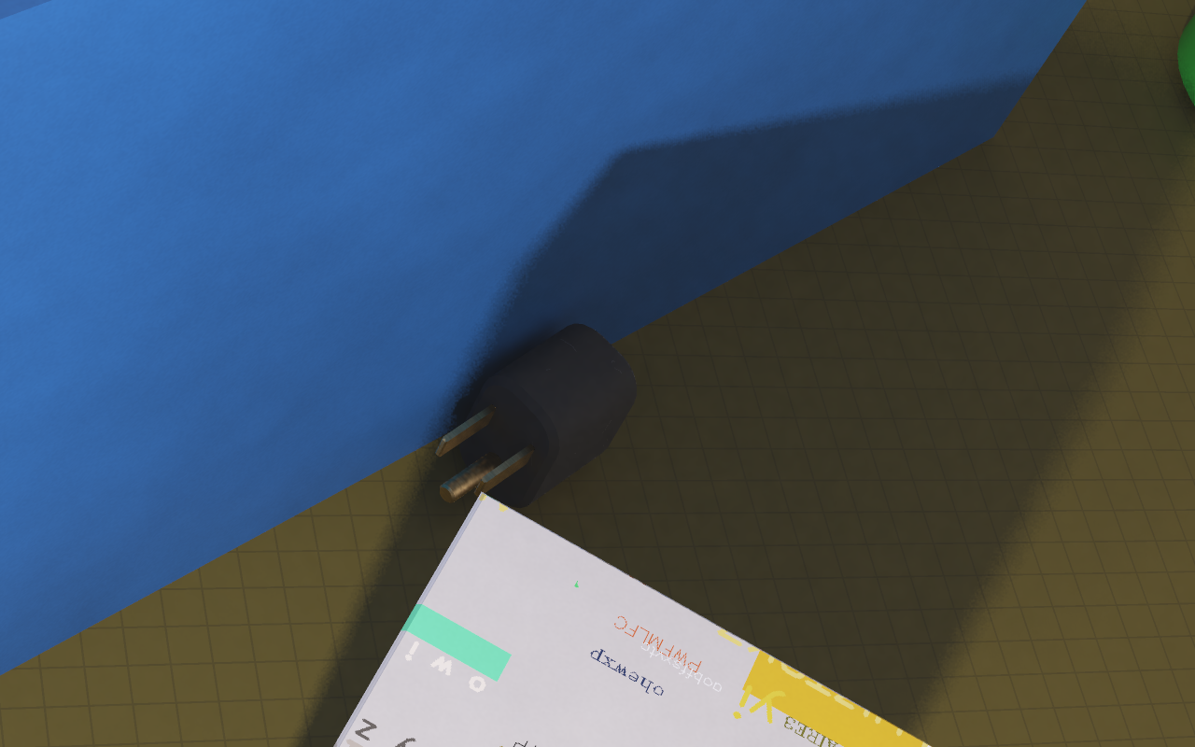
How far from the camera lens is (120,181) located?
42.3 centimetres

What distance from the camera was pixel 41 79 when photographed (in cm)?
38.3

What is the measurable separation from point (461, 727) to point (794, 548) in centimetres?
25.0

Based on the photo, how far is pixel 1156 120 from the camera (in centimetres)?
77.6

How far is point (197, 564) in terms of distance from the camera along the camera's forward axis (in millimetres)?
583

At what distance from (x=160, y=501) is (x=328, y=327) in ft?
0.165

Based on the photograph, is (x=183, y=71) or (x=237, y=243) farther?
(x=237, y=243)

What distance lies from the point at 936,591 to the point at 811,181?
0.345 ft

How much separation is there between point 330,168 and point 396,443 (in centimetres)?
14.7

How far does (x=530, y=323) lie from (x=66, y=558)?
0.127 meters

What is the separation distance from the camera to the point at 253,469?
1.840ft

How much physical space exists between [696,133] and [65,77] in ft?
0.723

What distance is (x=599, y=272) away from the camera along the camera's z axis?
0.612 meters

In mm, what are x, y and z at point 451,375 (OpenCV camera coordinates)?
(-32, 1, 599)

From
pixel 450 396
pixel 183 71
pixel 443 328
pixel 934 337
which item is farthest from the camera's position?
pixel 934 337

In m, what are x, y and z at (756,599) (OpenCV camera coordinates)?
(0.037, 0.052, 0.629)

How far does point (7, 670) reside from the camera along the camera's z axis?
1.821 feet

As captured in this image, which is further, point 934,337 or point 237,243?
point 934,337

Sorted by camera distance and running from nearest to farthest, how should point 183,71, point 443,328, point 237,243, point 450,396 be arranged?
point 183,71, point 237,243, point 443,328, point 450,396

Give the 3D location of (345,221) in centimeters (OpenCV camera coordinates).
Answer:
(-4.6, -2.8, 49.4)

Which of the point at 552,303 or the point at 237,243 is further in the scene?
the point at 552,303

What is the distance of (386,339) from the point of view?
1.819 ft

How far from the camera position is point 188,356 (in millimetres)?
493
